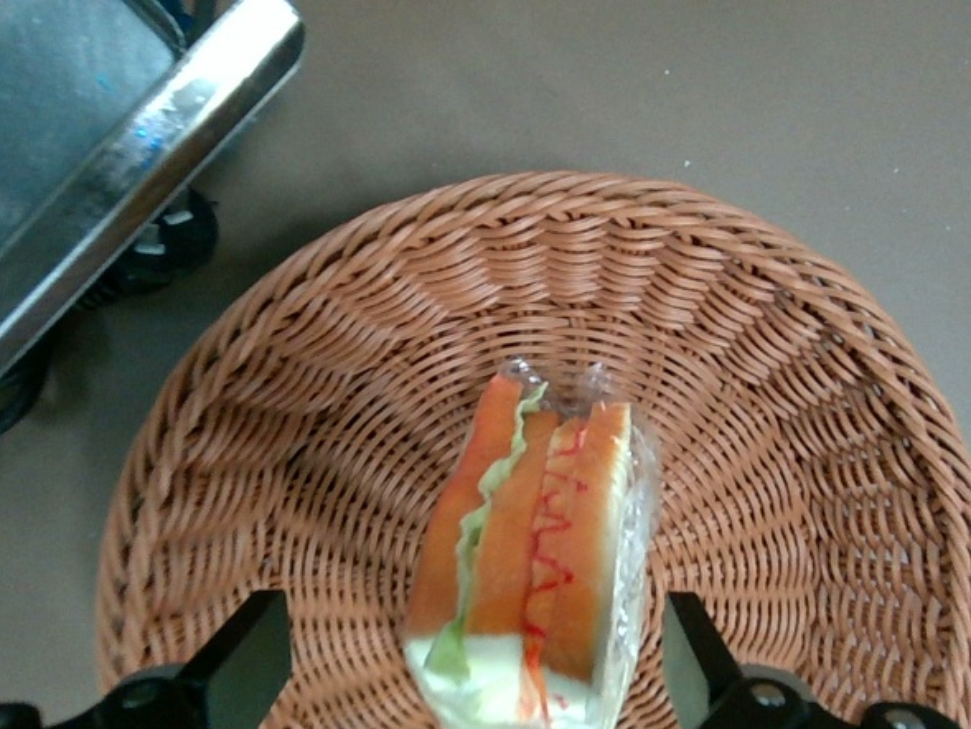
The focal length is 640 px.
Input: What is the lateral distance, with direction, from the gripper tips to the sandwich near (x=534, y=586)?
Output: Right by 13 mm
